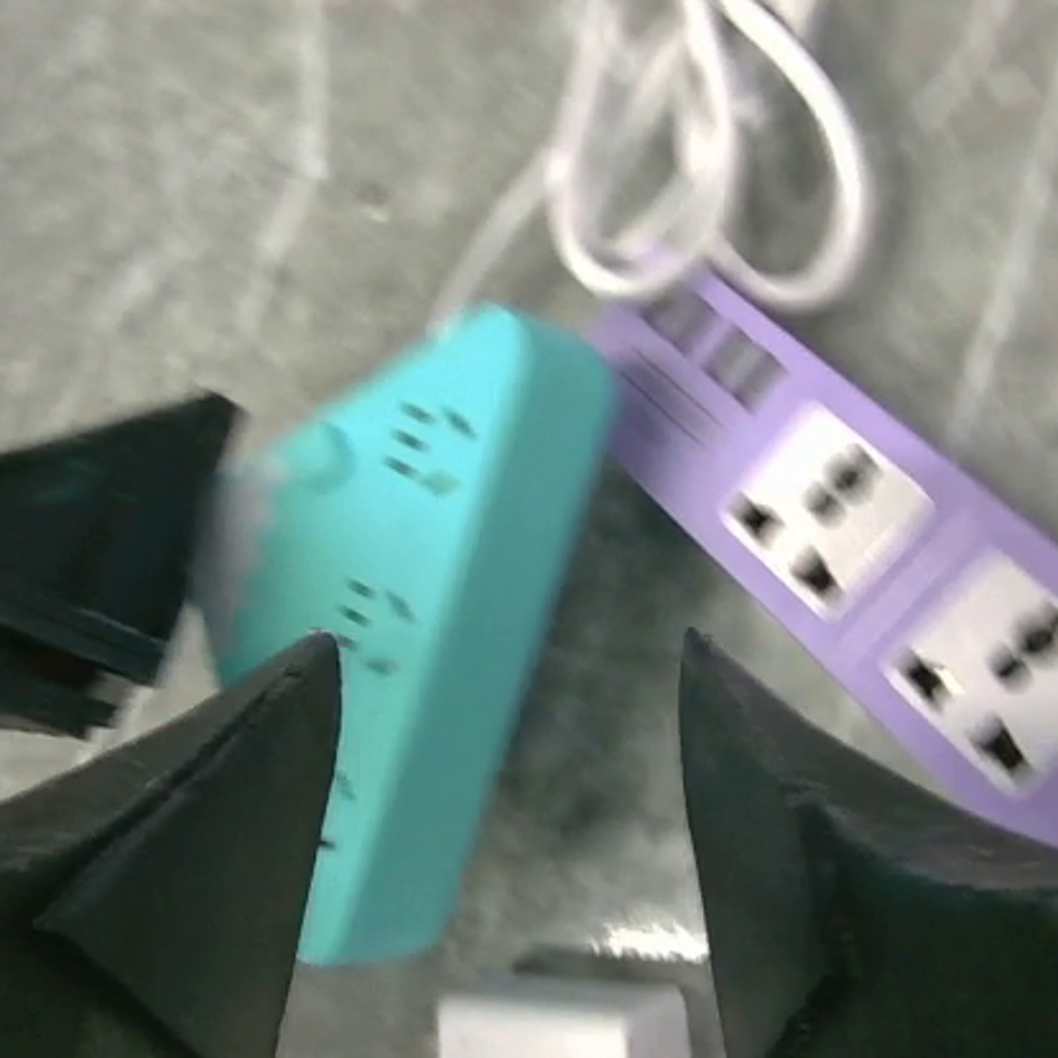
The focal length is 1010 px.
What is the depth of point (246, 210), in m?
0.387
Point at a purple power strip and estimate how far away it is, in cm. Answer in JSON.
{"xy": [1033, 687], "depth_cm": 18.7}
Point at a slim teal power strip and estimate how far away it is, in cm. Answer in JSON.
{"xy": [414, 534], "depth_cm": 21.8}
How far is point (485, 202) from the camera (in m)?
0.319
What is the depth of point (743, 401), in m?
0.234
